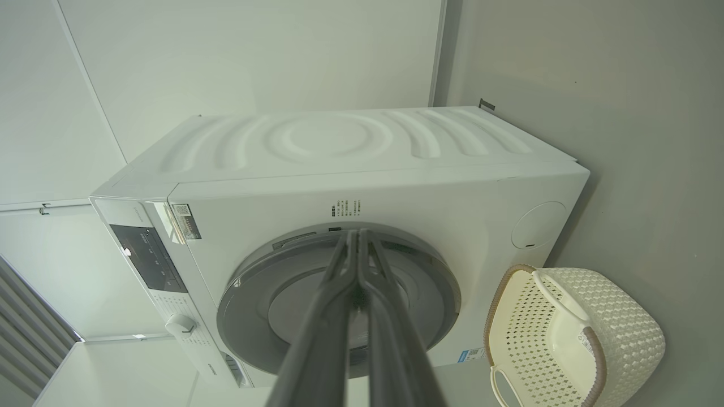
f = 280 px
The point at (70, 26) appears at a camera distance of 25.8 in.
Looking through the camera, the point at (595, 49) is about 13.9 in away.
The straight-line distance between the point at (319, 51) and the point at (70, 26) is 24.4 in.
